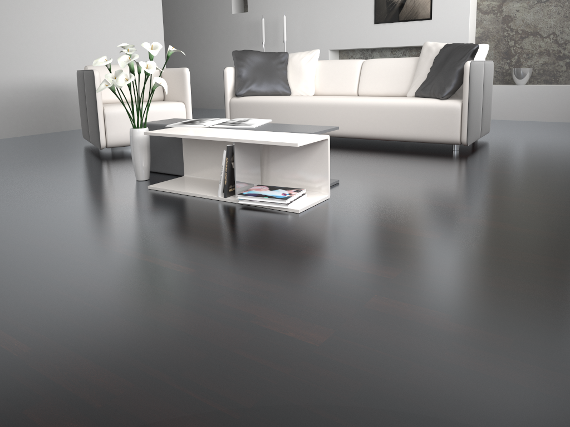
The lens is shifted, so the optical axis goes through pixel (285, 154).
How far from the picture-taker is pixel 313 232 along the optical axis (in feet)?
6.28

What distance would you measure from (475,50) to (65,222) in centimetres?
290

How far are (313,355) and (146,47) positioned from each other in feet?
6.67

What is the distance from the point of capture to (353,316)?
1265mm

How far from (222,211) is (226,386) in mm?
1260

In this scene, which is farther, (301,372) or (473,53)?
(473,53)

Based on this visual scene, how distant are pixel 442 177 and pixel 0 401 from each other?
93.8 inches

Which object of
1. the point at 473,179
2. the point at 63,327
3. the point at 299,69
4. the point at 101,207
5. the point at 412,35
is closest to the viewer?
the point at 63,327

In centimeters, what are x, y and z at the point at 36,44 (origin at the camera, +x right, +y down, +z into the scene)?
(-261, -116, 514)

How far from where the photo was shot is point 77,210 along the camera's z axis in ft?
7.55

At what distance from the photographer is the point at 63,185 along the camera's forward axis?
9.21ft

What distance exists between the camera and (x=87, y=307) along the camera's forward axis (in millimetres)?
1347

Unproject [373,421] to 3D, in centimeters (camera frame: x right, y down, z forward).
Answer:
(16, 48, 89)

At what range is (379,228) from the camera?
1945 mm

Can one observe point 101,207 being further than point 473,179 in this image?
No

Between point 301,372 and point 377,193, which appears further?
point 377,193

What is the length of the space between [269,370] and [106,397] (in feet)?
1.09

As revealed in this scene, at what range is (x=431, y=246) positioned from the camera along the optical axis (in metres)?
1.75

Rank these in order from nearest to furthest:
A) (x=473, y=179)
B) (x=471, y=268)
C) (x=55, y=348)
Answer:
(x=55, y=348)
(x=471, y=268)
(x=473, y=179)

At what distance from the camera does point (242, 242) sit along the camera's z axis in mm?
1822

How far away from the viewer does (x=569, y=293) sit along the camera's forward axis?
1.36 meters

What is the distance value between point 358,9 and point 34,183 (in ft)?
15.5

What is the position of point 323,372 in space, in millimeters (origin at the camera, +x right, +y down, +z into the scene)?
(82, 461, 1037)
